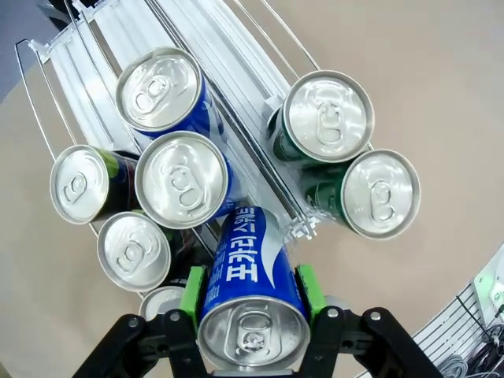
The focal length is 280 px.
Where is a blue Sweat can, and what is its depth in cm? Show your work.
Pixel: (187, 187)
Opposite edges: (165, 134), (202, 223)
Span in the image = √((202 - 165)² + (223 - 134)²) = 96 px
Real span ≈ 5.0 cm
Distance = focal length · real span / span in the image = 280 · 5.0 / 96 = 14.6 cm
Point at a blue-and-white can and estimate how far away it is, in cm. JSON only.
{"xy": [163, 98], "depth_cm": 13.9}
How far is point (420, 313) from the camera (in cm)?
30.4
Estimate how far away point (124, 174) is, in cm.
18.4
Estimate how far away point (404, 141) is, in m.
0.291
